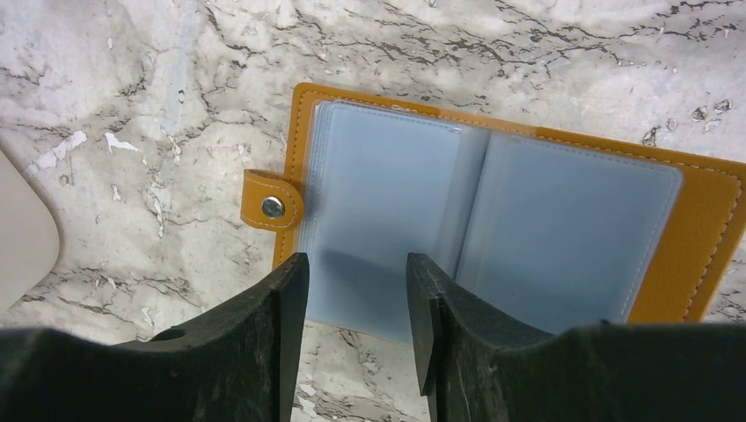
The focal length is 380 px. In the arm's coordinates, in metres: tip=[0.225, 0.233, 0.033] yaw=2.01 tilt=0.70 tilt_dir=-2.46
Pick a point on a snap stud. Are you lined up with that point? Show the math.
Snap stud: at (273, 207)
Going straight down, the gripper lands at: (364, 252)
Gap right in the image ≈ -0.032 m
Gap up in the image ≈ 0.021 m
Image right, in the arm's axes = (cos(yaw), sin(yaw)) = (cos(2.01), sin(2.01)) = (-0.425, 0.905)
Image up, in the arm's axes = (-sin(yaw), cos(yaw)) = (-0.905, -0.425)
Move = gap right × image right + gap up × image up = -0.032 × (-0.425, 0.905) + 0.021 × (-0.905, -0.425) = (-0.005, -0.038) m
New position = tip + move = (0.225, 0.233) + (-0.005, -0.038) = (0.220, 0.195) m
Distance to move = √((-0.005)² + (-0.038)²) = 0.038 m
Lined up (within 0.02 m)? 0.038 ≥ 0.02, so no
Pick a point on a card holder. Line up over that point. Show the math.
Card holder: at (695, 211)
Going straight down, the gripper lands at: (364, 252)
Gap right in the image ≈ 0.123 m
Gap up in the image ≈ 0.020 m
Image right, in the arm's axes = (cos(yaw), sin(yaw)) = (cos(2.01), sin(2.01)) = (-0.425, 0.905)
Image up, in the arm's axes = (-sin(yaw), cos(yaw)) = (-0.905, -0.425)
Move = gap right × image right + gap up × image up = 0.123 × (-0.425, 0.905) + 0.020 × (-0.905, -0.425) = (-0.070, 0.103) m
New position = tip + move = (0.225, 0.233) + (-0.070, 0.103) = (0.155, 0.336) m
Distance to move = √((-0.070)² + 0.103²) = 0.125 m
Lined up already (within 0.02 m)? 0.125 ≥ 0.02, so no
